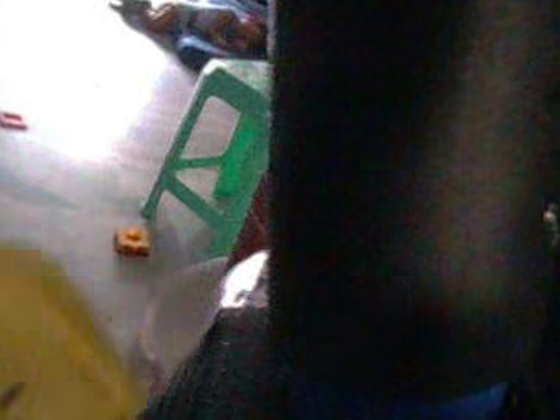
### Find the depth of the spot at pixel column 494, row 404. Give it in inches.
2.3

### How far back from the lens is the spot at pixel column 308, row 396? Give it in inches.
2.4

### I need the actual distance from the spot at pixel column 225, row 369 to the spot at pixel column 494, row 404, not the on-screen one. Give it in inches.
1.0

### Report the depth value at the spot at pixel column 225, row 369. Give it in inches.
2.4

### What's the camera depth reading for the spot at pixel column 550, row 415? Give it in inches.
2.2

### I'd like to know the distance between the spot at pixel column 308, row 396 and the spot at pixel column 550, row 415. Give it in inches.
0.9

